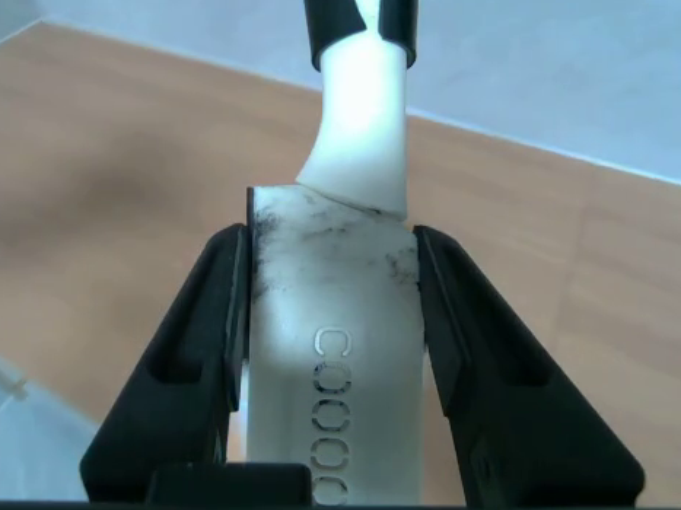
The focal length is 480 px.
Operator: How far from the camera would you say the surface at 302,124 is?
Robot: 72.6cm.
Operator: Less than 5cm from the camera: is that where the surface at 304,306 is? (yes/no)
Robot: No.
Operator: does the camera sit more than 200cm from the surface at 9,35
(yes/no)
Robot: No.
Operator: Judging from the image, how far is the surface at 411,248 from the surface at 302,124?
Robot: 64.0cm.
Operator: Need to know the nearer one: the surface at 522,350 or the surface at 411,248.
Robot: The surface at 522,350.
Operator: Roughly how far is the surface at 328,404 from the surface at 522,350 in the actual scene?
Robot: 4.6cm.
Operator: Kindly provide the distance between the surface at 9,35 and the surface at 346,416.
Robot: 111.6cm.
